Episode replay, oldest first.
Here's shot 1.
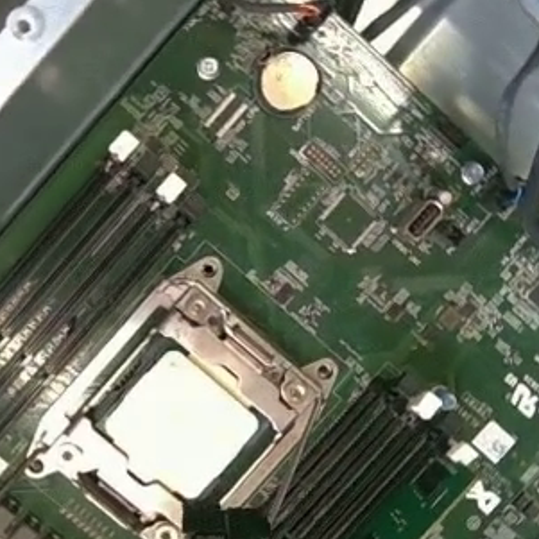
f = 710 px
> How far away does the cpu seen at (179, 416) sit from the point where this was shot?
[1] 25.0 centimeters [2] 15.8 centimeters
[1] 25.0 centimeters
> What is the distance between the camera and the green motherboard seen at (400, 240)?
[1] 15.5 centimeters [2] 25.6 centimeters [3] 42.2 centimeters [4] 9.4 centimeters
[2] 25.6 centimeters
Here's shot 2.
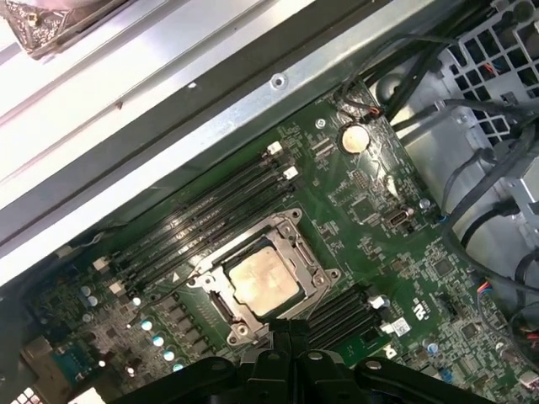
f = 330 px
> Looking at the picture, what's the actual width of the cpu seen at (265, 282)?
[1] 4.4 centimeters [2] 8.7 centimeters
[1] 4.4 centimeters
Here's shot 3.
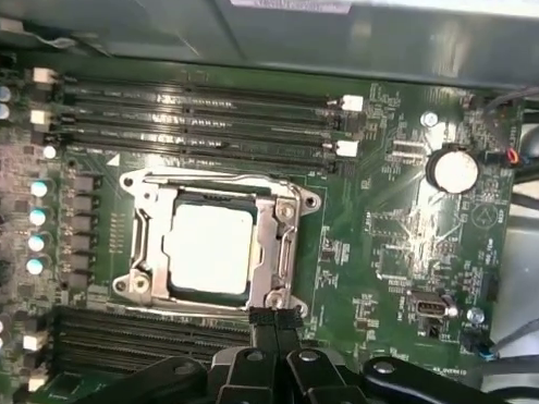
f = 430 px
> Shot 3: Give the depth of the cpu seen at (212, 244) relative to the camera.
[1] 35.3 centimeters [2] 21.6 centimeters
[2] 21.6 centimeters
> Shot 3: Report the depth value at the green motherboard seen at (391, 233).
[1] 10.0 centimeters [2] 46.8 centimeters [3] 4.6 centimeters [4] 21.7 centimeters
[4] 21.7 centimeters
